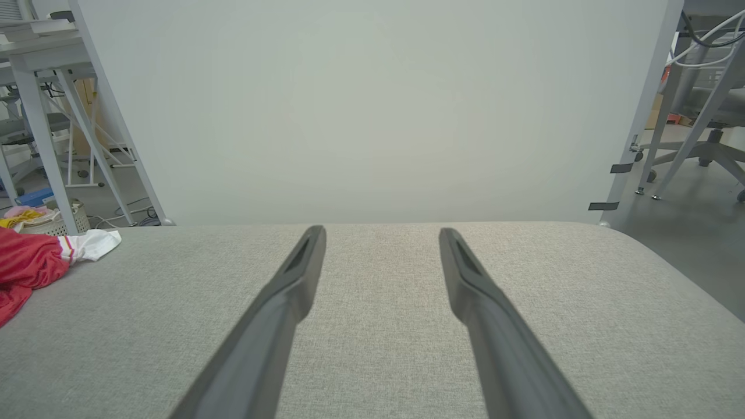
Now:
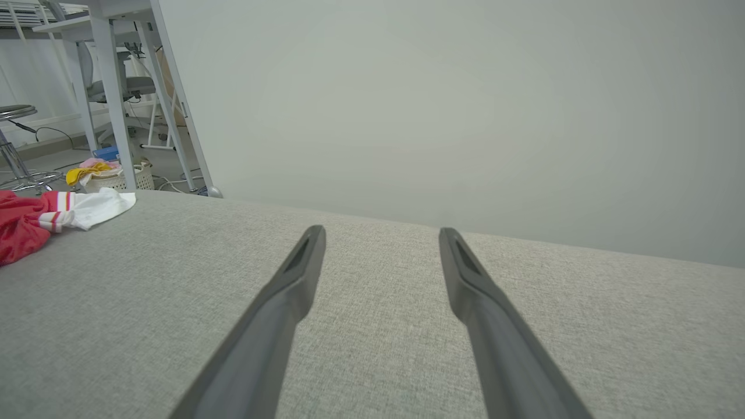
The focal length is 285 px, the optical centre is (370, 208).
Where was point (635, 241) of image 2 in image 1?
[487, 215]
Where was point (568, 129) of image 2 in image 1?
[431, 148]
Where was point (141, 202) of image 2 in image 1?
[126, 237]
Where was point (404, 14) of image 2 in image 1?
[312, 79]
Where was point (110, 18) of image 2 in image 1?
[35, 71]
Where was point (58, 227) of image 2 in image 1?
[73, 260]
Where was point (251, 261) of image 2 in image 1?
[232, 258]
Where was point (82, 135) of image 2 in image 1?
out of view
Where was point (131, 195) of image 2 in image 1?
[116, 233]
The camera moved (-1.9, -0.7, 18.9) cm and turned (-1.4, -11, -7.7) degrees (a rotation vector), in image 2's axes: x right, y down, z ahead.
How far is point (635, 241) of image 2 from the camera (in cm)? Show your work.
In image 1: (487, 215)
Lens distortion: too large to triangulate
Depth by eye ≈ 45.5 cm
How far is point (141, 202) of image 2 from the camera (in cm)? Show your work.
In image 1: (126, 237)
Lens distortion: small
With the camera's turn undone = (126, 237) rotated by (1.4, 11, 7.7) degrees = (207, 201)
Disparity in x = 207 - 141 = 66 px
Pixels from centre = 207 - 370 = -163 px
Depth = (focal length · move right - pixels from centre · move ahead) / disparity = (285 · (-1.9) - (-163) · 18.9) / 66 = (-541.5 - (-3080.7)) / 66 = 2539.2 / 66 = 38.5 cm
